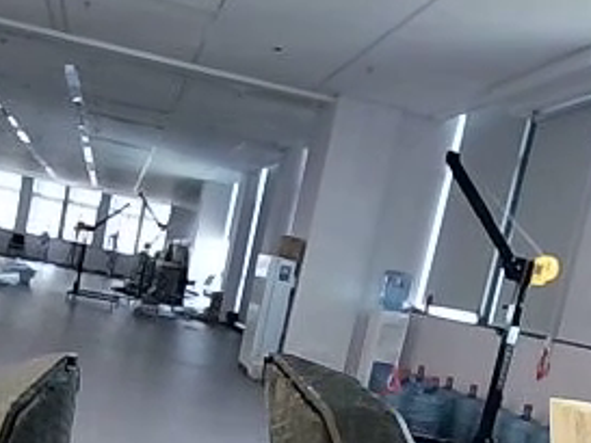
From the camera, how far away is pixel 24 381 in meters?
0.07

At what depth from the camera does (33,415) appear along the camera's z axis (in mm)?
71

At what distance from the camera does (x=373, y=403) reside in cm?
7.6

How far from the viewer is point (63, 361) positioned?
0.281ft

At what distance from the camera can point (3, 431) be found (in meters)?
0.07

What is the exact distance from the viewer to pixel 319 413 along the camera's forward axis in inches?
2.90
